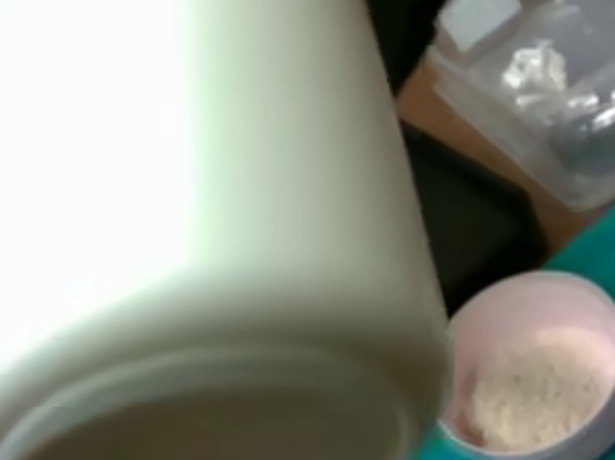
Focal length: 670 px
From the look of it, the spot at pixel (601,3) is 66.2 centimeters from the camera.
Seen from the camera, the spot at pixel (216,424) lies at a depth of 7.1 centimeters.
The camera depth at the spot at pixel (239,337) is 6.4 centimeters.
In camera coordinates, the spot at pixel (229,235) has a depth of 6.6 centimeters.
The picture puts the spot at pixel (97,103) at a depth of 7.4 centimeters.
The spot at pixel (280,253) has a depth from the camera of 6.6 centimeters.
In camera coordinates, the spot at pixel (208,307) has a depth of 6.3 centimeters.
